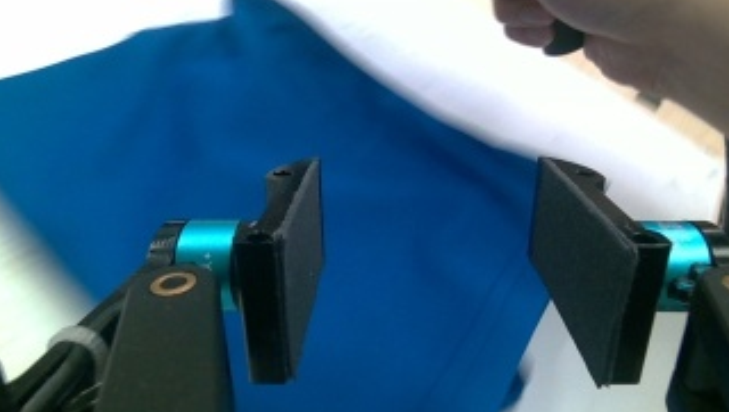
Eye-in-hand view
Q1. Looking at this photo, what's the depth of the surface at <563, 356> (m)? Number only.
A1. 0.193

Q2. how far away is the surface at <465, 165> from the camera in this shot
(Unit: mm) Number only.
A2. 244

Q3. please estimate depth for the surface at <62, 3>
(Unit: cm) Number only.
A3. 26.4

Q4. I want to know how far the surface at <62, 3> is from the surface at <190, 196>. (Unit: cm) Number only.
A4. 16.0

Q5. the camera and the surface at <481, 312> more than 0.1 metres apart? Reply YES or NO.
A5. YES

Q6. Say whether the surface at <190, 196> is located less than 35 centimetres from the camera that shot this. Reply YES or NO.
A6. YES

